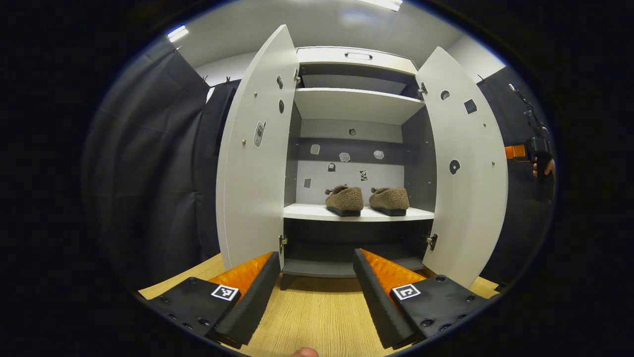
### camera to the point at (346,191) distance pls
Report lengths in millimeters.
413

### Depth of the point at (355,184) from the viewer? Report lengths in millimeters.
695

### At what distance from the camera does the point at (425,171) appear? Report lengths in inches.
19.1

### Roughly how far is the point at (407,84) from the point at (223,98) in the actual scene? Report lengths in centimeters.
122.3

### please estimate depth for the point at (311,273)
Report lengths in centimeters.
45.0

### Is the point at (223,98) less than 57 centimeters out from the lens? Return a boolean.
false

